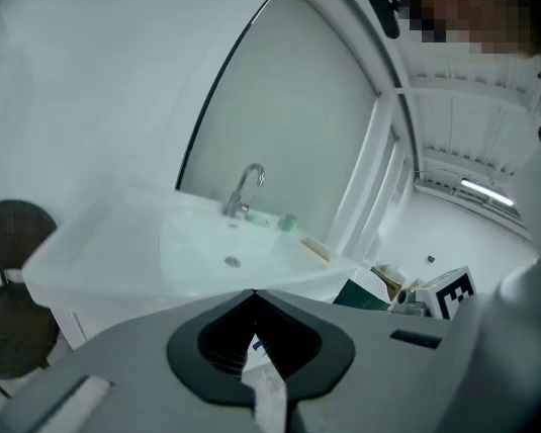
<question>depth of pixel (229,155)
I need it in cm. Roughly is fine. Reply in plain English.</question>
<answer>About 71 cm from the camera.</answer>
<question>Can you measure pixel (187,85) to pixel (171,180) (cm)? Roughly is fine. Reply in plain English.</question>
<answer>Approximately 34 cm.</answer>
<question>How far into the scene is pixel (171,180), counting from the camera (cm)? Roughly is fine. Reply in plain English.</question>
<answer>Its depth is about 49 cm.</answer>
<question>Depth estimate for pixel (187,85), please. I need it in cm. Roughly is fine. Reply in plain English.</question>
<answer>I'd say 38 cm.</answer>
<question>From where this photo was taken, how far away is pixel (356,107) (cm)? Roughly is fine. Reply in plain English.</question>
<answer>100 cm or so.</answer>
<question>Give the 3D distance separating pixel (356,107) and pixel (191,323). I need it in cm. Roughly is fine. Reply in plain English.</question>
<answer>About 152 cm, straight-line.</answer>
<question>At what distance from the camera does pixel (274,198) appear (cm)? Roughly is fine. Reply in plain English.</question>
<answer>The depth is 94 cm.</answer>
